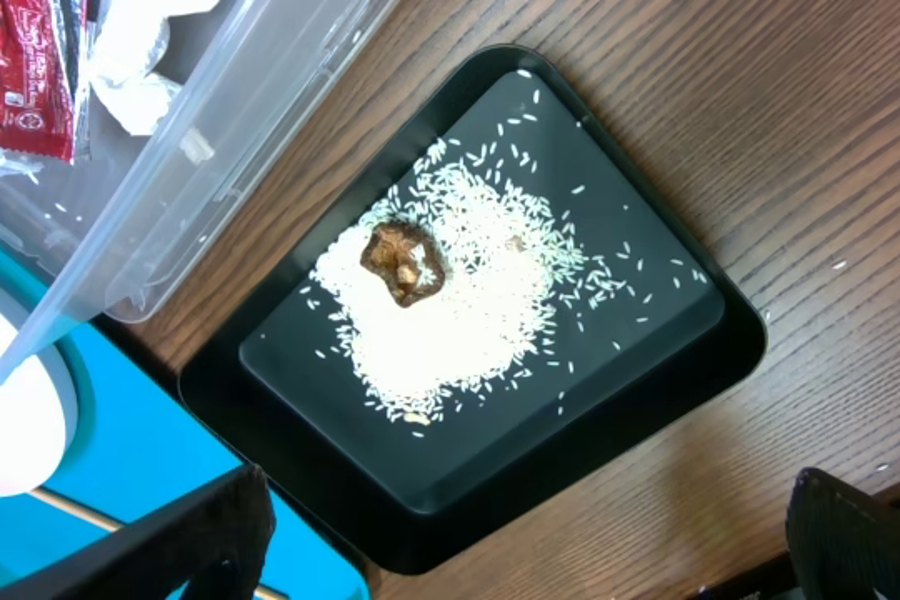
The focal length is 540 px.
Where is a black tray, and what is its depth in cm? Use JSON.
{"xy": [410, 519], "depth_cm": 36.0}
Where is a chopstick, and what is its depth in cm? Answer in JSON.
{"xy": [70, 507], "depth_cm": 40.2}
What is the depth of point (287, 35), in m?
0.206
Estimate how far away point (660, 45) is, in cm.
23.8
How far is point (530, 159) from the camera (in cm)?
26.1
